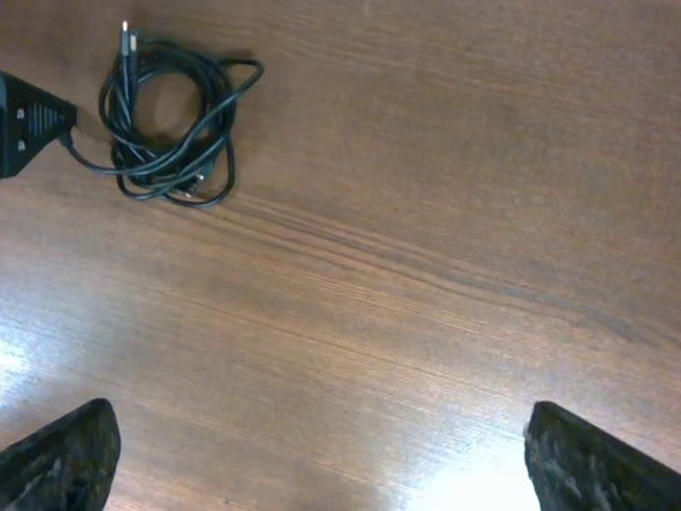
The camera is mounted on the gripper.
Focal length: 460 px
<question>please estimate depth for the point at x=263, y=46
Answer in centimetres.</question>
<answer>About 41.2 cm.</answer>
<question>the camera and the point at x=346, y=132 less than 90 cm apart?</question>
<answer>yes</answer>
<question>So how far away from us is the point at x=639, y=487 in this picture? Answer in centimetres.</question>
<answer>It's 6.4 cm away.</answer>
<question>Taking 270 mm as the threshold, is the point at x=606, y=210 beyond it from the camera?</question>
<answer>yes</answer>
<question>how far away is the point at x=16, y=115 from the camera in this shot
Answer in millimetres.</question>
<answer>Close to 276 mm.</answer>
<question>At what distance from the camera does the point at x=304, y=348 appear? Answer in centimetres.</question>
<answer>40.4 cm, roughly.</answer>
